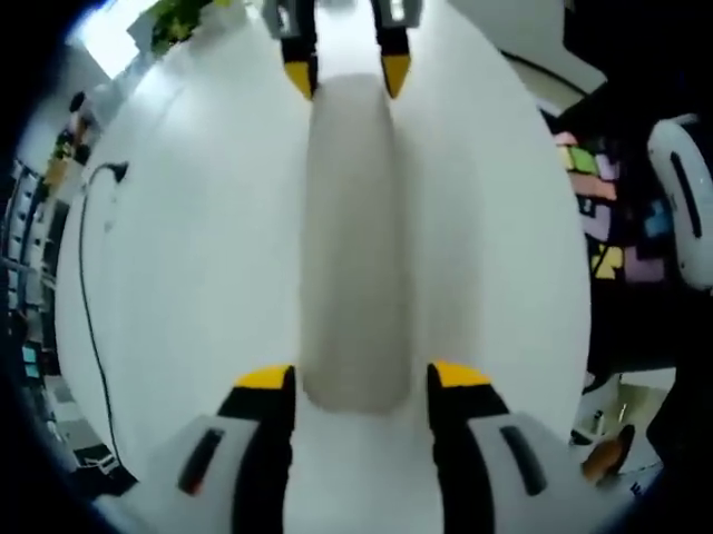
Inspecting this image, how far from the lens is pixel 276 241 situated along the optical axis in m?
0.15

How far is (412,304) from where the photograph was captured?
14.1 cm

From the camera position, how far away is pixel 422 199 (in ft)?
0.51

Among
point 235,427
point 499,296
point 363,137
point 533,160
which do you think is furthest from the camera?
point 533,160

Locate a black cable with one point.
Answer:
(84, 289)

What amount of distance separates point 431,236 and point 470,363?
0.09 meters

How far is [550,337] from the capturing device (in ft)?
0.42

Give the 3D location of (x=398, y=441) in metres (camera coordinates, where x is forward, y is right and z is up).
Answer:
(0.122, 0.024, -0.120)

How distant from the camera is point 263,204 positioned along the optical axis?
162 mm

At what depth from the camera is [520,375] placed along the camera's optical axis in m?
0.12

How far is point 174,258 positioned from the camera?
6.27 inches

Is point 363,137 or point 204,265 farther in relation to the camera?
point 204,265

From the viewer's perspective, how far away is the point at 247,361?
5.47 inches

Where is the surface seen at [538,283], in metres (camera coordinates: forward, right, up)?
(0.138, 0.131, -0.015)

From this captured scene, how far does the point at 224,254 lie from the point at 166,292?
0.08m

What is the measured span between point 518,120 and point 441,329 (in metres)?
0.23

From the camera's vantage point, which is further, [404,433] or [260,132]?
[260,132]

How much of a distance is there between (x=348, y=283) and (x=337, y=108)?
0.11 metres

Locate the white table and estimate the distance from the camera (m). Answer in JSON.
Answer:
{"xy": [189, 221], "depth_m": 0.165}
